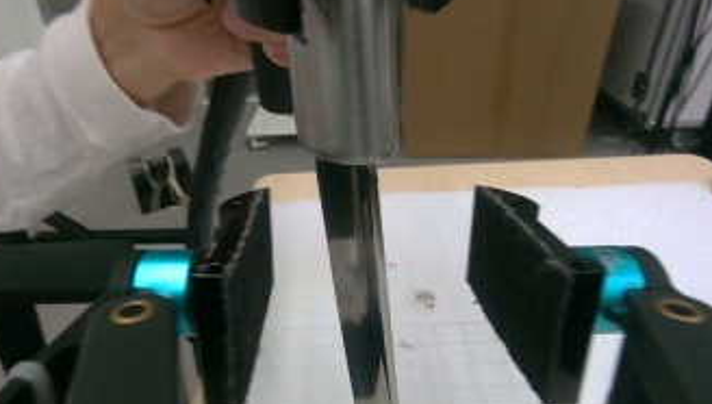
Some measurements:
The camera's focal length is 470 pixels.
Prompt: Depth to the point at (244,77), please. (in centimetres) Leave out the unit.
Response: 20.2

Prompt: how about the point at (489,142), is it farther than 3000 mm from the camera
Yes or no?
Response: No

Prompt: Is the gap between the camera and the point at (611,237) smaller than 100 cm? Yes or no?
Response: Yes

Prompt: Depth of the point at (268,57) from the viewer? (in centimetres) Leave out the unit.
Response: 17.7

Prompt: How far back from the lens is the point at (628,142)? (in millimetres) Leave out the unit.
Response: 2129

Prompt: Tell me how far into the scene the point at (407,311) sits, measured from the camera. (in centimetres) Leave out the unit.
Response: 40.1

